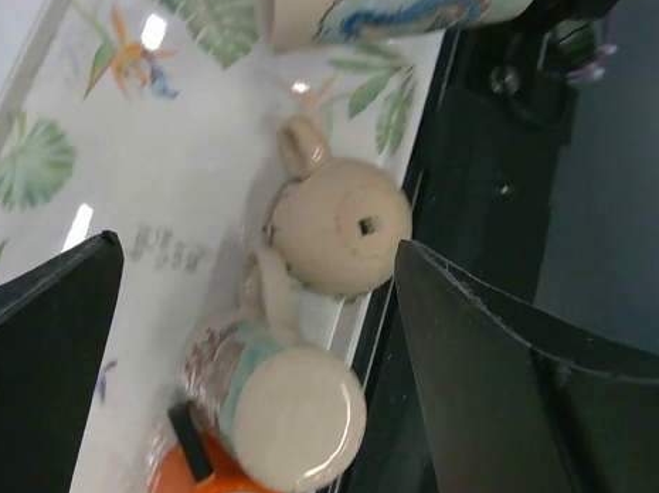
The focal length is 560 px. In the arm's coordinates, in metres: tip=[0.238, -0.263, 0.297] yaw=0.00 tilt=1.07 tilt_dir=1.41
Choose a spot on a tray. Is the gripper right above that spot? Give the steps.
Tray: pixel (145, 98)
Where the gripper would land: (167, 265)
Gap right in the image ≈ -0.022 m
Gap up in the image ≈ 0.127 m
Image right, in the arm's axes = (cos(yaw), sin(yaw)) = (cos(0.00), sin(0.00)) = (1.000, 0.000)
Image up, in the arm's axes = (-sin(yaw), cos(yaw)) = (0.000, 1.000)
Move = gap right × image right + gap up × image up = -0.022 × (1.000, 0.000) + 0.127 × (0.000, 1.000) = (-0.022, 0.127) m
Target = tip + move = (0.238, -0.263) + (-0.022, 0.127) = (0.216, -0.136) m
Length of the move = √((-0.022)² + 0.127²) = 0.129 m
Lined up (within 0.02 m)? 0.129 ≥ 0.02, so no
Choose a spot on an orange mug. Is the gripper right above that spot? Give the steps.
Orange mug: pixel (199, 483)
Where the gripper would land: (167, 265)
Gap right in the image ≈ 0.016 m
Gap up in the image ≈ -0.130 m
Image right, in the arm's axes = (cos(yaw), sin(yaw)) = (cos(0.00), sin(0.00)) = (1.000, 0.000)
Image up, in the arm's axes = (-sin(yaw), cos(yaw)) = (0.000, 1.000)
Move = gap right × image right + gap up × image up = 0.016 × (1.000, 0.000) + (-0.130) × (0.000, 1.000) = (0.016, -0.130) m
Target = tip + move = (0.238, -0.263) + (0.016, -0.130) = (0.254, -0.393) m
Length of the move = √(0.016² + (-0.130)²) = 0.131 m
Lined up (within 0.02 m)? 0.131 ≥ 0.02, so no
